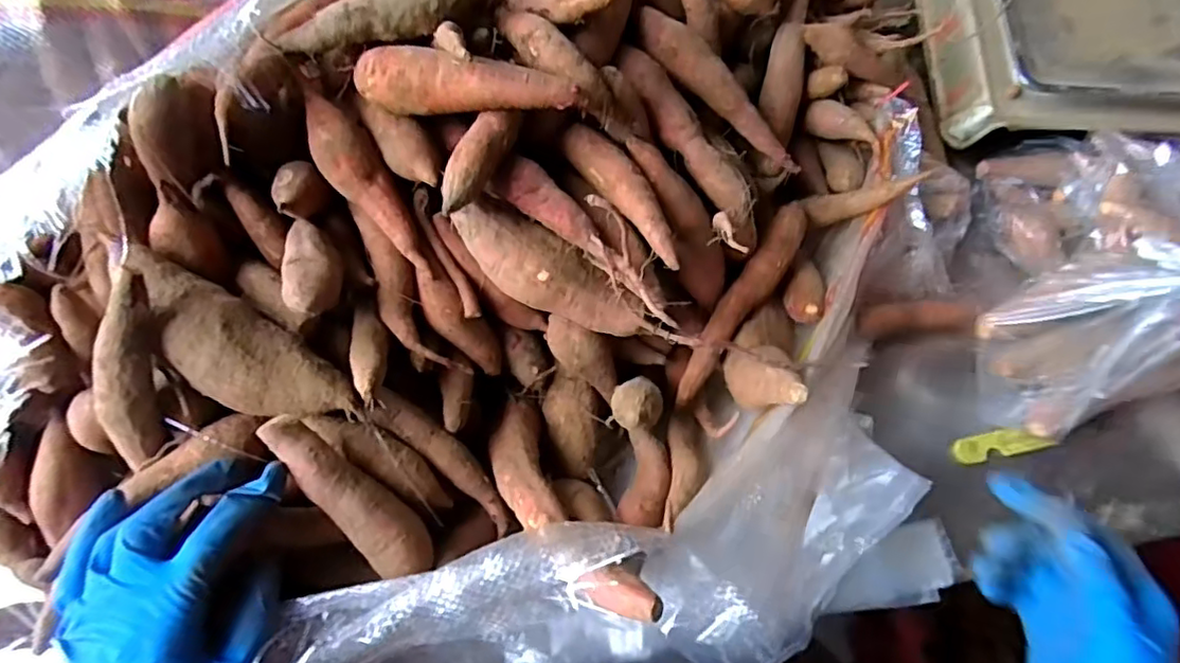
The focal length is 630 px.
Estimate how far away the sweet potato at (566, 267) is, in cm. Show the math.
Endpoints: (449, 216), (654, 333)
Real size ~ 15.3 cm
Size in pixels = sqrt((654 - 449)**2 + (333 - 216)**2) = 236 px
Depth = focal length * real size / size in pixels = 630 * 15.3 / 236 = 40.8 cm
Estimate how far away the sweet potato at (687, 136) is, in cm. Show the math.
Endpoints: (624, 46), (756, 246)
Real size ~ 17.3 cm
Size in pixels = sqrt((756 - 624)**2 + (246 - 46)**2) = 240 px
Depth = focal length * real size / size in pixels = 630 * 17.3 / 240 = 45.4 cm
